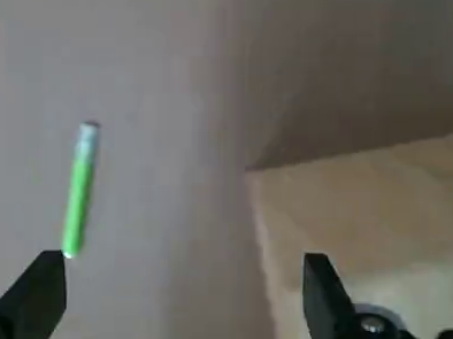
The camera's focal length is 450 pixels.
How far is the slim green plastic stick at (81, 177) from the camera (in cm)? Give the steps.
Physical span: about 13.1 cm
Opposite edges: (70, 258), (89, 123)
Span in pixels = sqrt((89 - 70)^2 + (258 - 123)^2) = 136 px
Depth = focal length * physical span / span in pixels = 450 * 13.1 / 136 = 43.3 cm
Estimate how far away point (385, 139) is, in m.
0.409
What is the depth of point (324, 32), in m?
0.394
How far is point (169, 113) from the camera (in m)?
0.404
